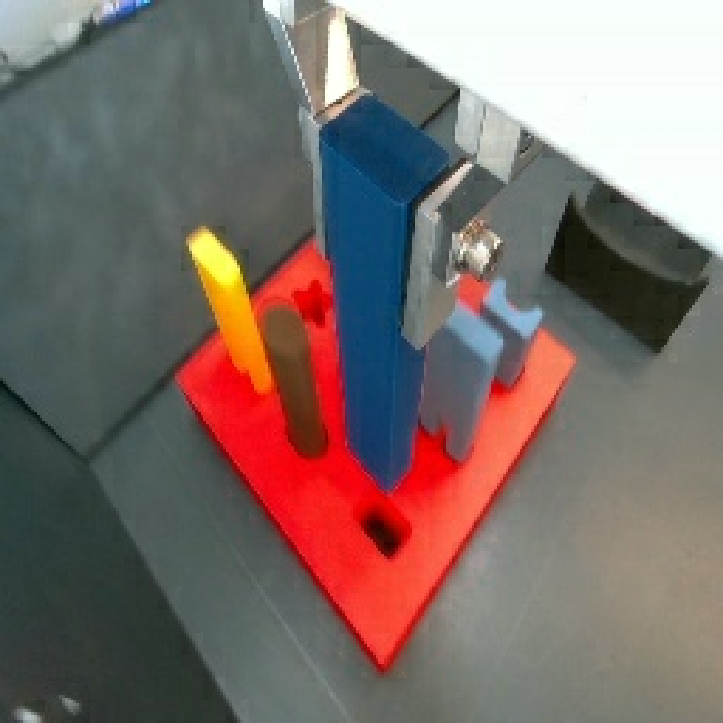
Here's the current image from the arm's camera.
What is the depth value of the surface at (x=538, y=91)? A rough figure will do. 7 cm
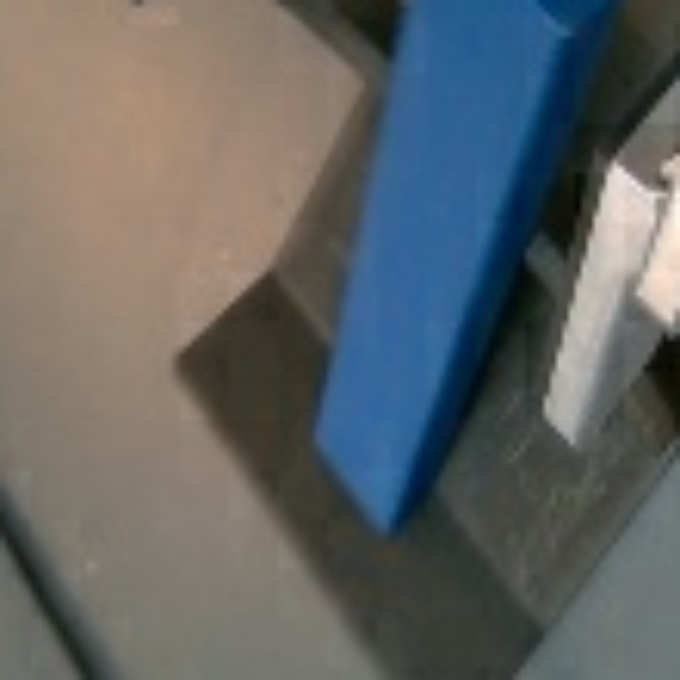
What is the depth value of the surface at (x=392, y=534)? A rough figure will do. 28 cm
